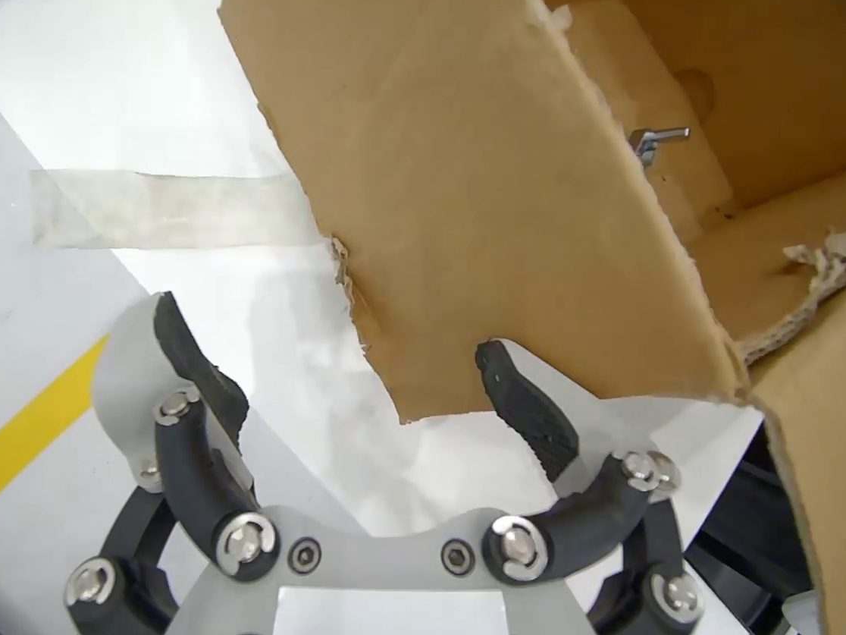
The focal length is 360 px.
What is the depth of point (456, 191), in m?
0.119
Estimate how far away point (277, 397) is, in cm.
20.8
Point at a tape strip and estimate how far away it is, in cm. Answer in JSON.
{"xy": [78, 208], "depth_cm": 20.7}
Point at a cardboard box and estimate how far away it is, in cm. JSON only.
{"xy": [452, 133], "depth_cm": 11.2}
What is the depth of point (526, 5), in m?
0.081
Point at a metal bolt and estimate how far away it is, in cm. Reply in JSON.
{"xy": [455, 553], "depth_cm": 6.3}
